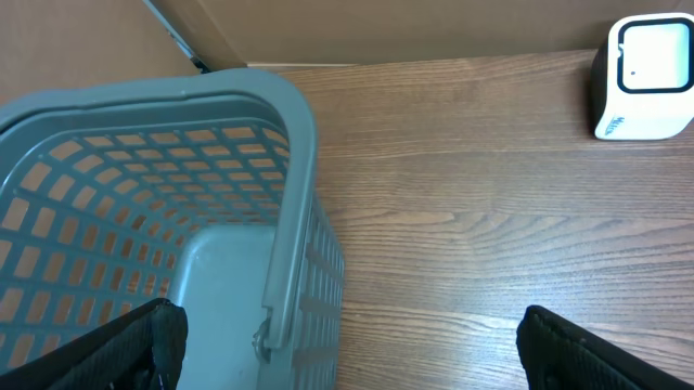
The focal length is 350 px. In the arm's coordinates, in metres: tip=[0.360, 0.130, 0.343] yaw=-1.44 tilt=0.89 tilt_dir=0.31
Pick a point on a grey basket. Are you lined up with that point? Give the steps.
Grey basket: at (159, 206)
Going straight down, the gripper lands at: (410, 344)
Error right in the image ≈ -0.283 m
Error up in the image ≈ 0.148 m
Image right, in the arm's axes = (cos(yaw), sin(yaw)) = (cos(-1.44), sin(-1.44)) = (0.130, -0.991)
Image up, in the arm's axes = (-sin(yaw), cos(yaw)) = (0.991, 0.130)
Move = error right · image right + error up · image up = -0.283 · (0.130, -0.991) + 0.148 · (0.991, 0.130) = (0.110, 0.300) m
Target = tip + move = (0.360, 0.130) + (0.110, 0.300) = (0.470, 0.430) m
Length of the move = √(0.110² + 0.300²) = 0.320 m
Lined up (within 0.02 m)? 0.320 ≥ 0.02, so no
